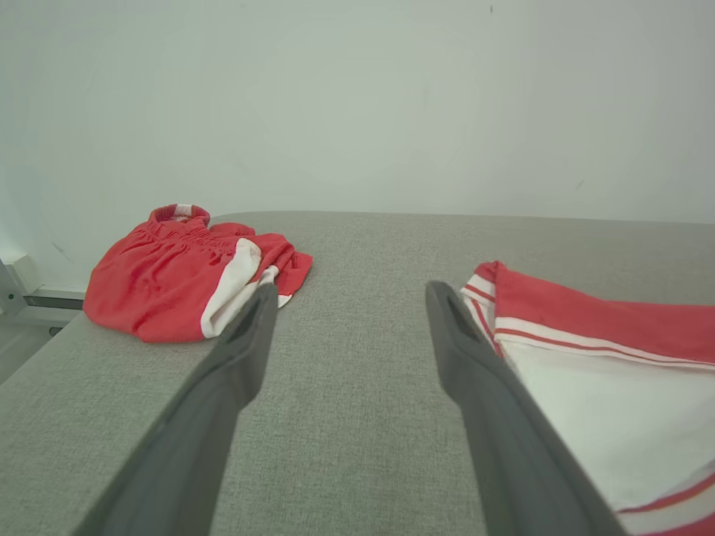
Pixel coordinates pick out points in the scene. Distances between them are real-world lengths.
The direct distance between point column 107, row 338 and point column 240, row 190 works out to 43.2 cm.
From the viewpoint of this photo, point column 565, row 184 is 61.0 cm away.
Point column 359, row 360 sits 25.0 cm from the camera.
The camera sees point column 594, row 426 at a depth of 20.9 cm.
